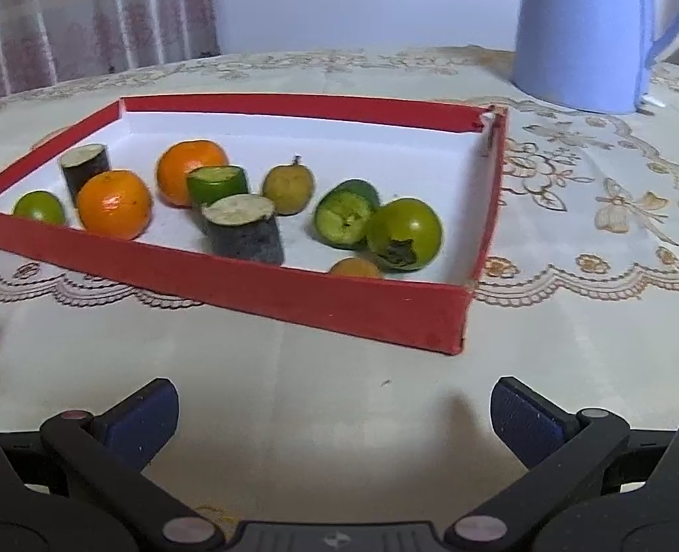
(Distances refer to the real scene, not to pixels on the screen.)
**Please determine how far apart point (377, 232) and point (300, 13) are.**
In the real scene, point (377, 232) and point (300, 13) are separated by 43.3 inches, point to point.

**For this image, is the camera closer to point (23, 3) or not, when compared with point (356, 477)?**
no

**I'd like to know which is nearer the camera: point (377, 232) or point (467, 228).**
The nearer to the camera, of point (377, 232) and point (467, 228), is point (377, 232).

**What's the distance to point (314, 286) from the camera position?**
From where the picture was taken, point (314, 286) is about 7.4 inches away.

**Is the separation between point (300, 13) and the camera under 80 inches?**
yes

